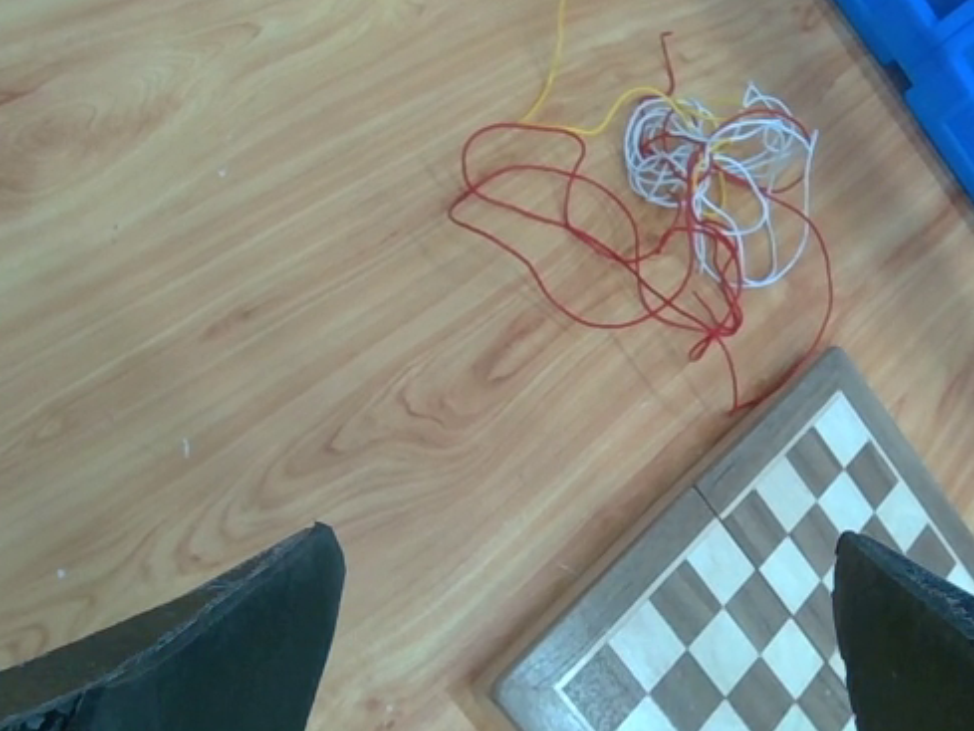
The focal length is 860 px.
Query: What's the along-axis gap between the gripper tips and the chessboard seen at (672, 698) (mm)?
Result: 79
Query: Give the lateral move that would center the gripper on the chessboard seen at (672, 698). (Unit: mm)
Result: right 38
